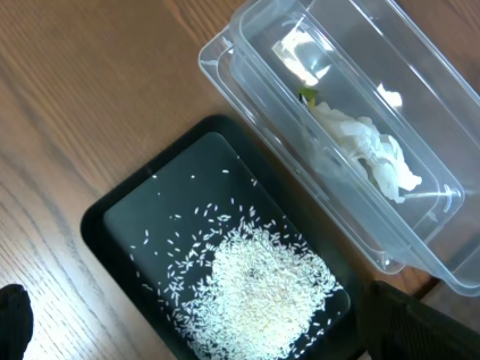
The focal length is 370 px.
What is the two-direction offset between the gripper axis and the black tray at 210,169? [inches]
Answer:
Right: 0.8 in and down: 4.0 in.
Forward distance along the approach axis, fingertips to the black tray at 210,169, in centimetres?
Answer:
Approx. 29.0 cm.
